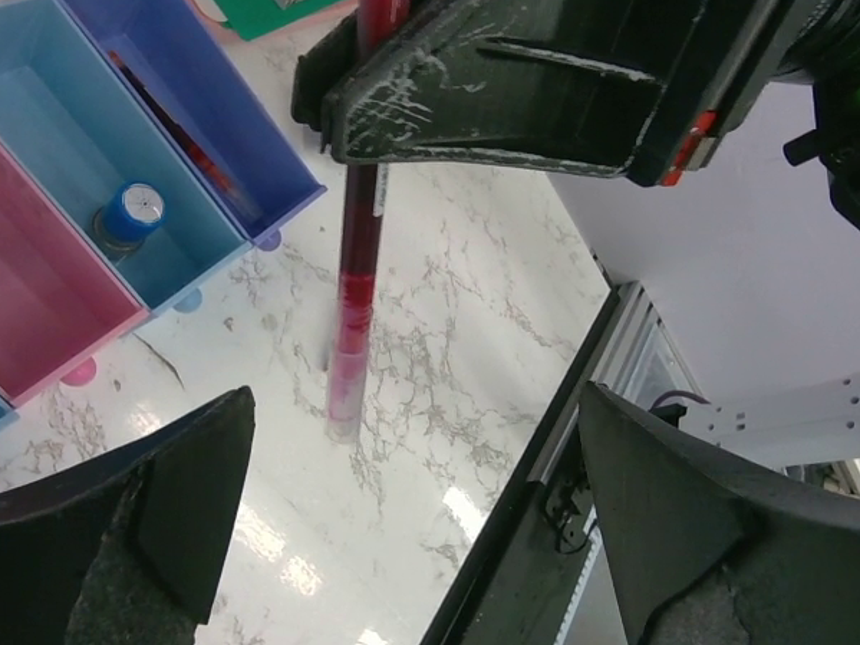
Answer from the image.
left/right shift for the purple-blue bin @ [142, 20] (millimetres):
183 left
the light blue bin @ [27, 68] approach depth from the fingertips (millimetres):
261
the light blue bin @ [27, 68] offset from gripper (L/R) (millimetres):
239 left
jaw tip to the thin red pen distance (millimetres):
91
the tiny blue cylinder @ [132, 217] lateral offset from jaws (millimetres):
155 left
